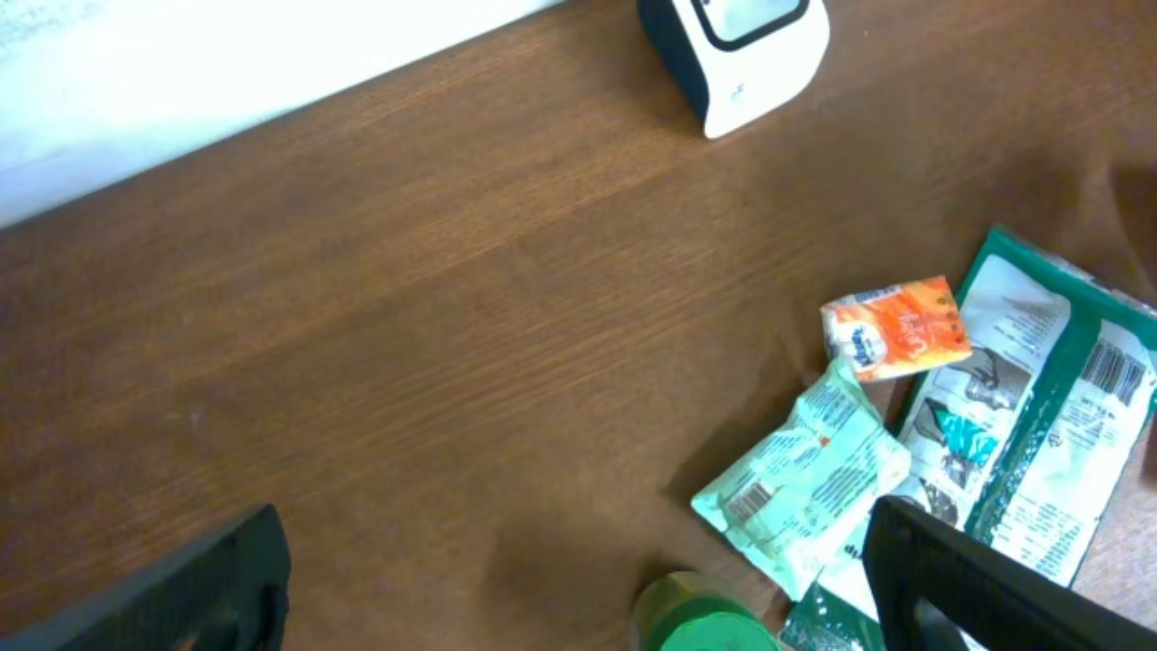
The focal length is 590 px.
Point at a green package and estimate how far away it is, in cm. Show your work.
Pixel: (789, 500)
Endpoints: (741, 552), (878, 416)
Size in the image = √((878 - 741)² + (552 - 416)²) = 193 px
Real size ≈ 11.2 cm
Depth = focal length × real size / size in the image = 590 × 11.2 / 193 = 34.2 cm
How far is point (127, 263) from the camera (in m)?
0.386
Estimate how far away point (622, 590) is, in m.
0.356
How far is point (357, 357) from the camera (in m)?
0.378
